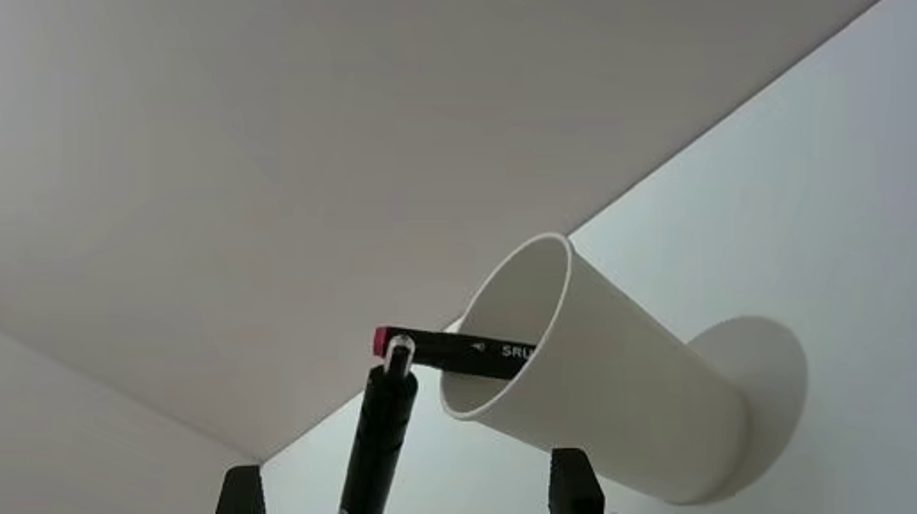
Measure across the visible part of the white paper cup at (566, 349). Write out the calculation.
Actual size ≈ 12.9 cm
Endpoints: (467, 310), (746, 421)
Size in the image = √((746 - 467)² + (421 - 310)²) = 300 px
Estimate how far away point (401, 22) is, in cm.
45.9
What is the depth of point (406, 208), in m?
0.592
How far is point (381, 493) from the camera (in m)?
0.180
